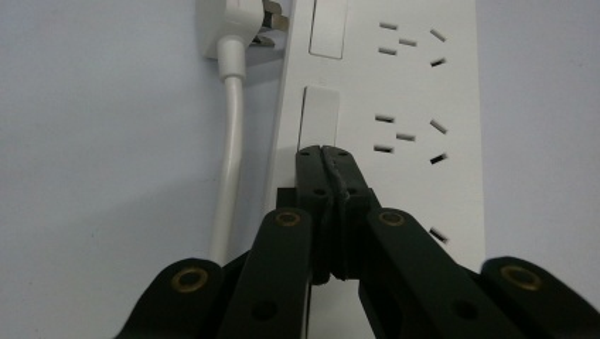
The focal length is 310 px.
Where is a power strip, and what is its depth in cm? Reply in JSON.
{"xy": [379, 92], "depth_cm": 12.6}
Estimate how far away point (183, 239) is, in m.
0.13
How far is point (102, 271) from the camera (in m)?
0.12
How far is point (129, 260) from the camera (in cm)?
12.2
